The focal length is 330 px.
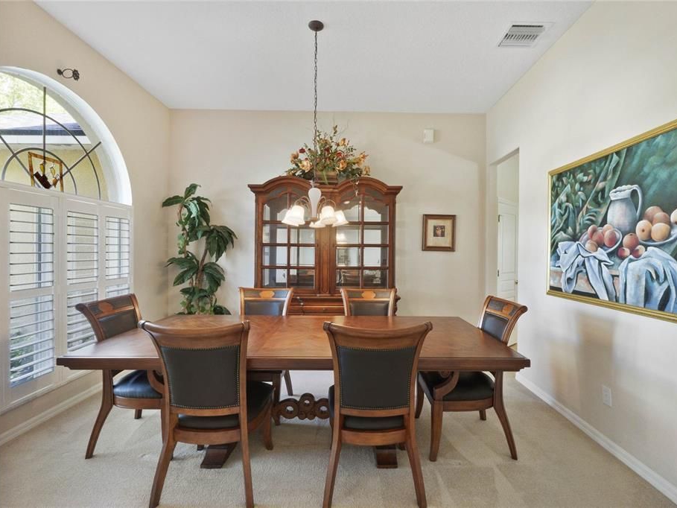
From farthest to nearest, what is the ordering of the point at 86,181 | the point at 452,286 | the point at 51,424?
the point at 452,286
the point at 86,181
the point at 51,424

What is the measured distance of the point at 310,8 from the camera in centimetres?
227

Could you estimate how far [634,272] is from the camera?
5.95ft

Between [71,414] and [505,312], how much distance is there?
3.29m

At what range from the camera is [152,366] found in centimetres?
169

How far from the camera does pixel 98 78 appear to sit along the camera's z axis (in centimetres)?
295

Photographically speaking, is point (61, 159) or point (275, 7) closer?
point (275, 7)

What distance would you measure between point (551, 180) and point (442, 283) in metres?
1.71

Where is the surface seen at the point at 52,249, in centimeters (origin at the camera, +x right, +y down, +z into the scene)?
(-215, -4, 256)

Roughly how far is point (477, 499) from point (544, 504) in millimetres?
328

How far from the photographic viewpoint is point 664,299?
1.63m

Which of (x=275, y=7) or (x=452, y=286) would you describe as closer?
(x=275, y=7)

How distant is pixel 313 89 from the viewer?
3381 millimetres

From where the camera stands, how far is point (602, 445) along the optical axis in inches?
80.3

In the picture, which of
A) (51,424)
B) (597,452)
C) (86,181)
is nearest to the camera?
(597,452)

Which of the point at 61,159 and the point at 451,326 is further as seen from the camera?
the point at 61,159

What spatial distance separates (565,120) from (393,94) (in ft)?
5.53

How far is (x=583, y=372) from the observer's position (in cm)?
223

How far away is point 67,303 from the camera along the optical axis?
2678 millimetres

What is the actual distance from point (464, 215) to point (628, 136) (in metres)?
2.06

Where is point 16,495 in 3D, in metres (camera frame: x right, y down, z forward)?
(-1.67, 1.26, 1.77)

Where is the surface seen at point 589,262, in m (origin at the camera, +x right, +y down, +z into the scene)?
(1.73, 0.06, 2.16)

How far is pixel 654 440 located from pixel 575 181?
1679 millimetres
